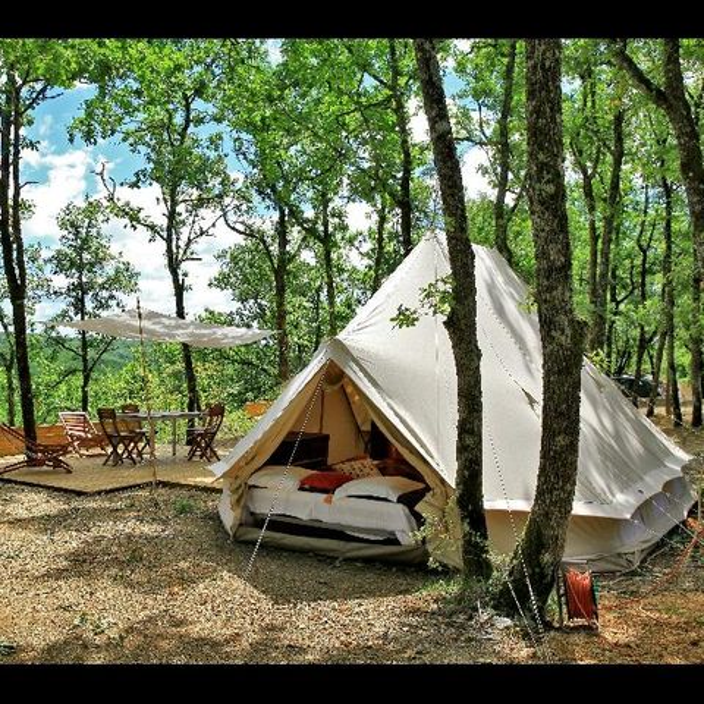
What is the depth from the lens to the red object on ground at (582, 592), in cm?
416.8
